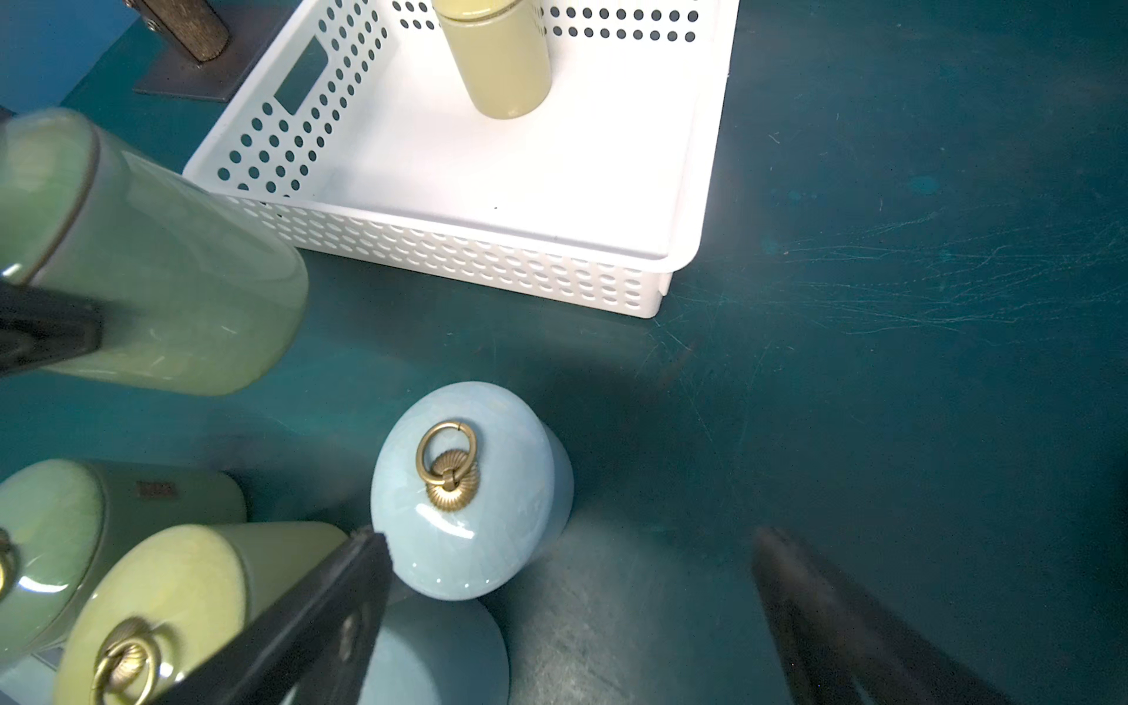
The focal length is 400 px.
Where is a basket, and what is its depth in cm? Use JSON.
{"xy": [554, 204], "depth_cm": 32.4}
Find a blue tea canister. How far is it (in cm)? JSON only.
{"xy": [472, 478], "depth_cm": 16.1}
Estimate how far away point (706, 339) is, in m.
0.27
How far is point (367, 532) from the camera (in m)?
0.09
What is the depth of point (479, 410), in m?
0.18
